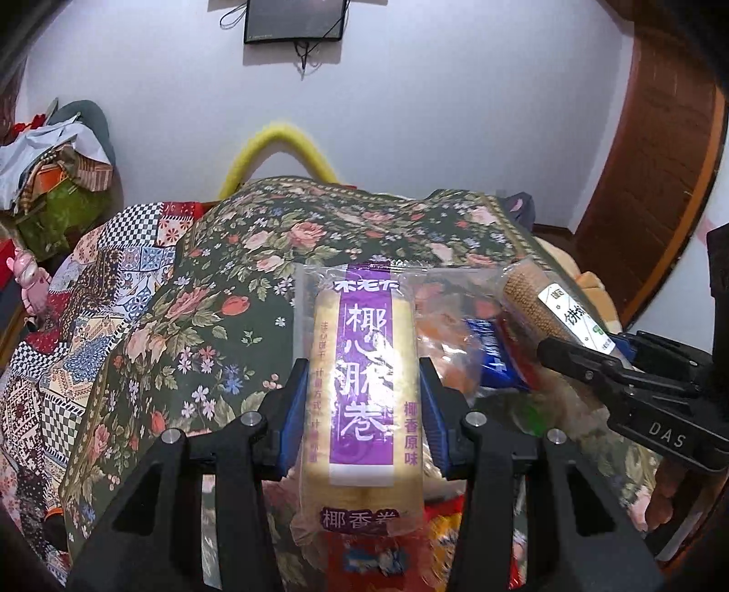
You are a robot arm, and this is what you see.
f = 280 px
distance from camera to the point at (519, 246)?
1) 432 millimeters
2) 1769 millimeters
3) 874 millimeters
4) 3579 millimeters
1)
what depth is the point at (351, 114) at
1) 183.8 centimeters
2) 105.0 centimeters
2)
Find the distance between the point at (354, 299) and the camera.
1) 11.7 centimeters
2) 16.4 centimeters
1)
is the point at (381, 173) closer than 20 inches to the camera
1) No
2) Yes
1)
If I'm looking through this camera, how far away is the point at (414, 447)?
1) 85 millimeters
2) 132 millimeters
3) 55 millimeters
1)
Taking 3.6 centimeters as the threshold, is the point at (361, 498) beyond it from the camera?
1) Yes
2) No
1)
